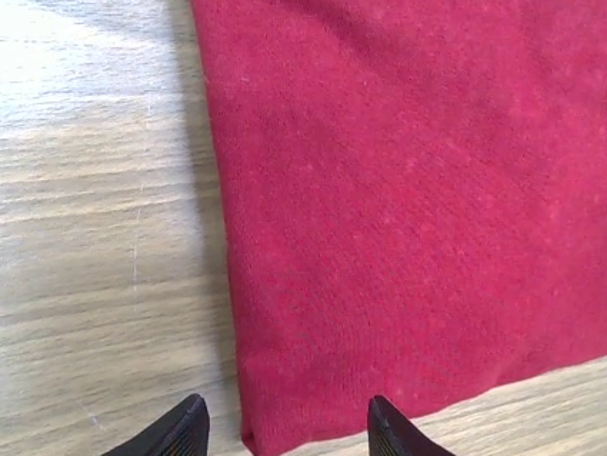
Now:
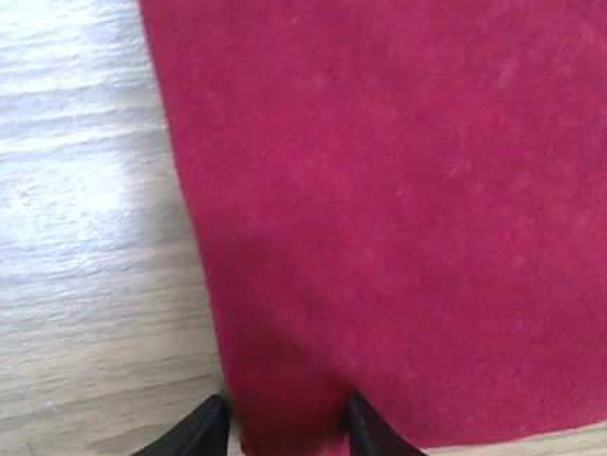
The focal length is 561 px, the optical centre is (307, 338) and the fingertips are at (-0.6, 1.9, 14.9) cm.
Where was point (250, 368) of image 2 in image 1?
[254, 367]
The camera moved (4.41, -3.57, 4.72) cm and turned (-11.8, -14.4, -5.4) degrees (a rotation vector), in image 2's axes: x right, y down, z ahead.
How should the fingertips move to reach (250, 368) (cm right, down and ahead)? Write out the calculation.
Match in image 1: (254, 367)
Lens distortion: small
Corrected for the turn = (254, 367) rotated by (11.8, 14.4, 5.4) degrees = (399, 252)
Disparity in x = 399 - 250 = 149 px
Pixels from centre = 399 - 307 = 92 px
Depth = (focal length * move right - pixels from centre * move ahead) / disparity = (561 * 4.41 - 92 * 4.72) / 149 = (2474.01 - 434.24) / 149 = 2039.77 / 149 = 13.7 cm
Right of the camera = (x - centre x) * depth / focal length = (250 - 307) * 13.7 / 561 = -1.4 cm
Down from the camera = (y - centre y) * depth / focal length = (368 - 338) * 13.7 / 561 = 0.7 cm
From the fingertips = (right, down, depth) - fingertips = (-1.4, 0.7, 13.7) - (-0.6, 1.9, 14.9) = (-0.8, -1.2, -1.2) cm
If I closed now, would that point be between the fingertips? maybe
